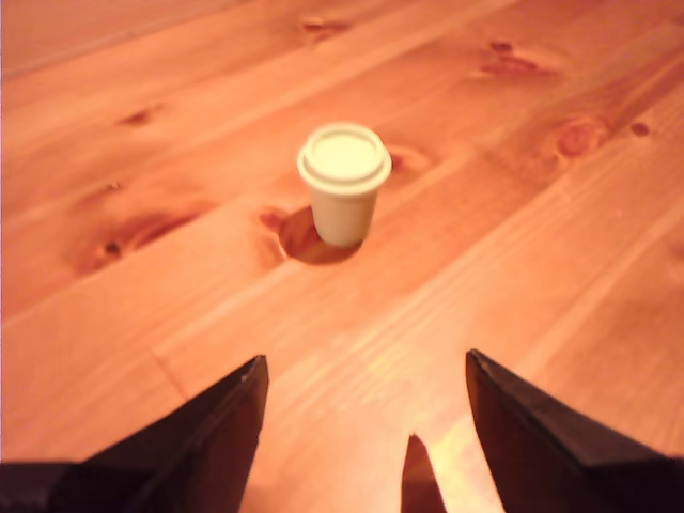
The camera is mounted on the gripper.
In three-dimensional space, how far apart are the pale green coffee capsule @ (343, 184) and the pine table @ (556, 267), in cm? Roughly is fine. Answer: Somewhere around 10 centimetres.
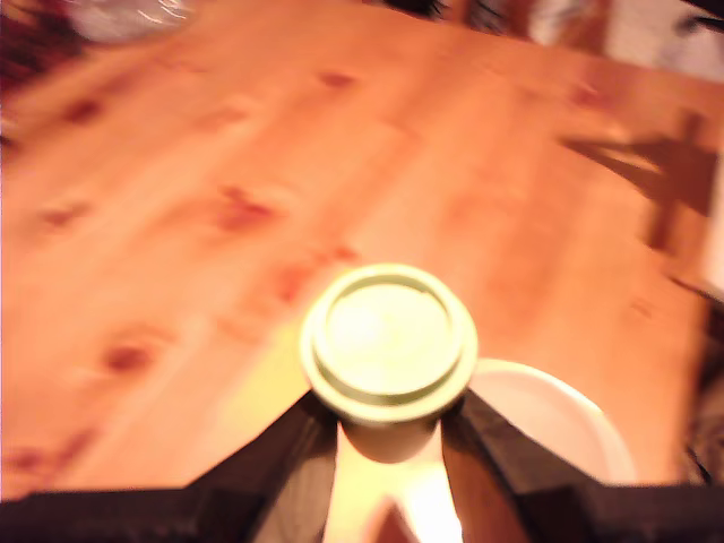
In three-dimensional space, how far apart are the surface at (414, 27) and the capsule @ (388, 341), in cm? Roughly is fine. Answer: Somewhere around 54 centimetres.
